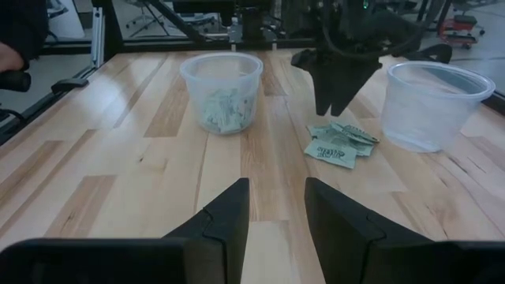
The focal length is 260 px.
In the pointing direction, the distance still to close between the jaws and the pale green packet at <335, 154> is 19.4 centimetres.
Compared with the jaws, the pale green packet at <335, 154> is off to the right.
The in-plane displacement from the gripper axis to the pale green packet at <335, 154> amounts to 9.0 centimetres right and 6.8 centimetres down.
